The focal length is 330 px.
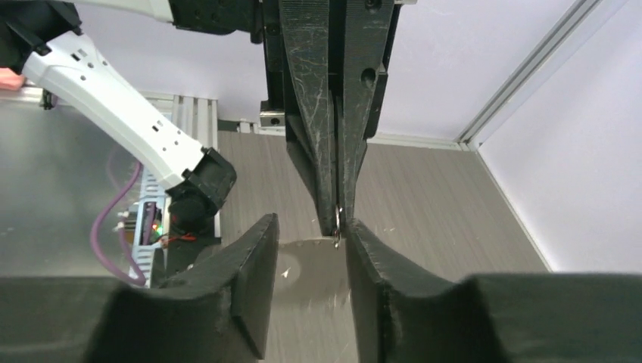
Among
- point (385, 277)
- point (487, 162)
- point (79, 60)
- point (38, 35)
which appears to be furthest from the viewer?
point (487, 162)

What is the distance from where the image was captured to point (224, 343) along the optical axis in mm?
69

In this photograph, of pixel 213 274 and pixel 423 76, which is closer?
pixel 213 274

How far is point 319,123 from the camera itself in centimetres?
16.0

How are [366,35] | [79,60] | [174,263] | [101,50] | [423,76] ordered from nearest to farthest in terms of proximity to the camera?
1. [366,35]
2. [79,60]
3. [174,263]
4. [101,50]
5. [423,76]

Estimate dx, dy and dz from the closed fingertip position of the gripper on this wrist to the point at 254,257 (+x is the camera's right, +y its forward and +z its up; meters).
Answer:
(-0.016, -0.050, -0.004)

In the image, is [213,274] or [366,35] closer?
[213,274]

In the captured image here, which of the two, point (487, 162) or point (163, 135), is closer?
point (163, 135)

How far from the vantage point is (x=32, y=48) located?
31.6 cm

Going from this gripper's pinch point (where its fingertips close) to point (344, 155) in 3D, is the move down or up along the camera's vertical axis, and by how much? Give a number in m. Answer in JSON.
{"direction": "up", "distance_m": 0.033}

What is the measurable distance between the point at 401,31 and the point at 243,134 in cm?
39.5

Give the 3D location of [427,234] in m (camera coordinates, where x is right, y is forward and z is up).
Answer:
(0.231, 0.683, -0.102)

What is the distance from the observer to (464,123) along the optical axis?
0.950m

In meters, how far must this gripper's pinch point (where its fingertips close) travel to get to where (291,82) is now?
0.079

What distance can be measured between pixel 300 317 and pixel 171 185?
271 mm

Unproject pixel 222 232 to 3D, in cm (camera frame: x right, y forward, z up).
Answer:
(-15.7, 54.7, -7.9)

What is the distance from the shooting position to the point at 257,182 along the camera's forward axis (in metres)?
0.632

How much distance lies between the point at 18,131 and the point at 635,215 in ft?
3.676

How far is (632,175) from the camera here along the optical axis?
24.54 inches

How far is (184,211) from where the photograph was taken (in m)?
0.448

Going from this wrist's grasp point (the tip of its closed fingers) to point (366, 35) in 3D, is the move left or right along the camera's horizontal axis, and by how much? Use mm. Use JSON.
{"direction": "right", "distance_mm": 26}

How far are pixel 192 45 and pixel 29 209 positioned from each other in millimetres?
384

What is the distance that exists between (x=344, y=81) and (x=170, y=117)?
601mm

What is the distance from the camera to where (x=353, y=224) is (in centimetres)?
13.3

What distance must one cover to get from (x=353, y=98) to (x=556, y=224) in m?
0.807

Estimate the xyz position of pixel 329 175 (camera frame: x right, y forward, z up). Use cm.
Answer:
(0.6, 16.2, 0.5)

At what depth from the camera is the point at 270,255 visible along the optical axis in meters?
0.134
